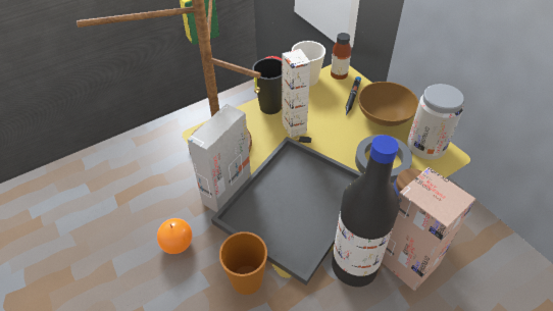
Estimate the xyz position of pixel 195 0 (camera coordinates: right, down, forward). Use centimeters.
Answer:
(-12.6, -24.0, 64.2)

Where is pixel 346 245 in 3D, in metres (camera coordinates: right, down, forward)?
(0.100, 0.129, 0.632)

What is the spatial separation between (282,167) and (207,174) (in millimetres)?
195

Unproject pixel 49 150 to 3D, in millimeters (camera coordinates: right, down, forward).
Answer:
(-659, -15, 1209)

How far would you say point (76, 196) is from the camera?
82.7cm

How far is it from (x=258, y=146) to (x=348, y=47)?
0.320m

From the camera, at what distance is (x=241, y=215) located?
792 millimetres

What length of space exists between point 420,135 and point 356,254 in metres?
0.321

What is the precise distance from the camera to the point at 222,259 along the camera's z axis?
65.3 cm

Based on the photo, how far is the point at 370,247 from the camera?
2.003 feet

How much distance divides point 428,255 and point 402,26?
832 millimetres

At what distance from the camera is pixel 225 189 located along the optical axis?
2.551ft

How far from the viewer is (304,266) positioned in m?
0.727

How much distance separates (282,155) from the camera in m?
0.886

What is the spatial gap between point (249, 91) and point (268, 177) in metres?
0.272

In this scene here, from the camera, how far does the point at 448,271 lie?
725 mm

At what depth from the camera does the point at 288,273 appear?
2.369 ft
